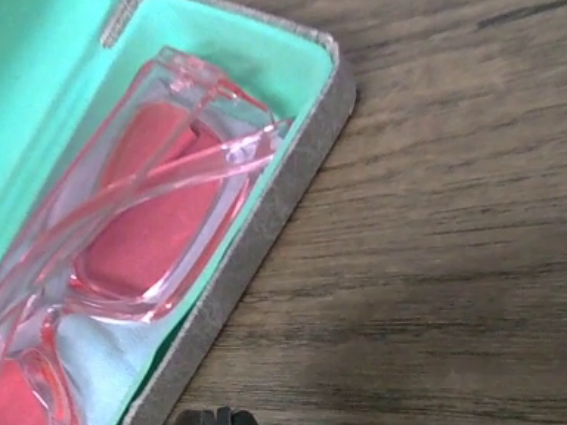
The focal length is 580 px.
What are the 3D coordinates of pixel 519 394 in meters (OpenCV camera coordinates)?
(0.041, 0.032, 0.104)

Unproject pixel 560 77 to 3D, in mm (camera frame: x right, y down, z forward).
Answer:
(52, -26, 118)

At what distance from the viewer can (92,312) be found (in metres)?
0.132

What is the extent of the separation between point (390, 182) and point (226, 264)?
38 mm

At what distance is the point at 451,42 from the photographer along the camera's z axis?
0.424ft

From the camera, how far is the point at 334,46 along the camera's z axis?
12.2 cm

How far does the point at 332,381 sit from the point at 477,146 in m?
0.055

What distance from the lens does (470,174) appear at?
0.391 ft

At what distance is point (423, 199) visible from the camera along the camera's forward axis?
0.121 metres

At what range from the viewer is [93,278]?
0.439 ft

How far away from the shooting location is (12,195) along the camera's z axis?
144 mm

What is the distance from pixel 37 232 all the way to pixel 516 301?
0.104m

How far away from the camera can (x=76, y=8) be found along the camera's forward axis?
0.464 ft

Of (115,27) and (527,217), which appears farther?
(115,27)

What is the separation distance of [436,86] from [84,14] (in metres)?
0.087

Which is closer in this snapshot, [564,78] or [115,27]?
[564,78]

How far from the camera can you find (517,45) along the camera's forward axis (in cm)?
12.4

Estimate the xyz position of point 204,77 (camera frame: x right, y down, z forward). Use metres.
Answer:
(-0.018, -0.031, 0.133)

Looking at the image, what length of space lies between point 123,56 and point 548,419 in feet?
0.388

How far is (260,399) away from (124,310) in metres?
0.038

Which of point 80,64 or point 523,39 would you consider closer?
point 523,39
